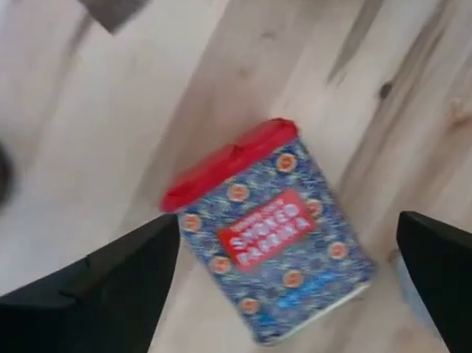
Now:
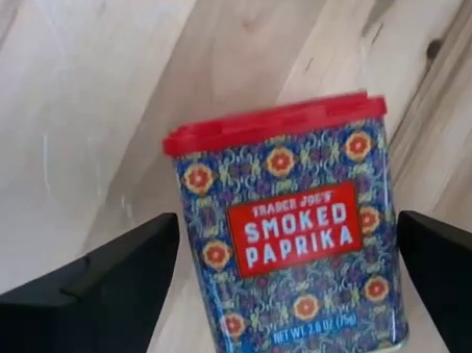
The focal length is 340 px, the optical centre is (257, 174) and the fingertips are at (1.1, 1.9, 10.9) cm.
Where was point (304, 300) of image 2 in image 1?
[290, 274]
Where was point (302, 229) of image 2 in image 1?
[270, 229]
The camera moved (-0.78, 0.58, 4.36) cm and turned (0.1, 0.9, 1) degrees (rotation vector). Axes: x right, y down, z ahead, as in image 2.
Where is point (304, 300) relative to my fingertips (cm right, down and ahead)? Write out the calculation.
Match in image 1: (290, 274)
Lens distortion: small
With the camera's turn undone = (290, 274) rotated by (-0.1, -0.9, -1) degrees = (286, 274)
Shift in y = 274 - 300 = -26 px
Pixels from centre = 274 - 174 = 100 px
Depth = (focal length × move down - pixels from centre × move ahead) / shift = (340 × 0.58 - 100 × 4.36) / (-26) = (197.2 - 436) / (-26) = -238.8 / (-26) = 9.2 cm
Right of the camera = (x - centre x) × depth / focal length = (304 - 257) × 9.2 / 340 = 1.3 cm
Down from the camera = (y - centre y) × depth / focal length = (300 - 174) × 9.2 / 340 = 3.4 cm
From the fingertips = (right, down, depth) - fingertips = (1.3, 3.4, 9.2) - (1.1, 1.9, 10.9) = (0.2, 1.5, -1.7) cm
Between the fingers? yes
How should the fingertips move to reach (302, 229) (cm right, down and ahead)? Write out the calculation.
Match in image 1: (270, 229)
Lens distortion: small
With the camera's turn undone = (270, 229) rotated by (-0.1, -0.9, -1) degrees = (266, 229)
Shift in x = 266 - 302 = -36 px
Pixels from centre = 266 - 257 = 9 px
Depth = (focal length × move right - pixels from centre × move ahead) / shift = (340 × (-0.78) - 9 × 4.36) / (-36) = (-265.2 - 39.24) / (-36) = -304.44 / (-36) = 8.5 cm
Right of the camera = (x - centre x) × depth / focal length = (302 - 257) × 8.5 / 340 = 1.1 cm
Down from the camera = (y - centre y) × depth / focal length = (229 - 174) × 8.5 / 340 = 1.4 cm
From the fingertips = (right, down, depth) - fingertips = (1.1, 1.4, 8.5) - (1.1, 1.9, 10.9) = (0.0, -0.5, -2.4) cm
Between the fingers? maybe
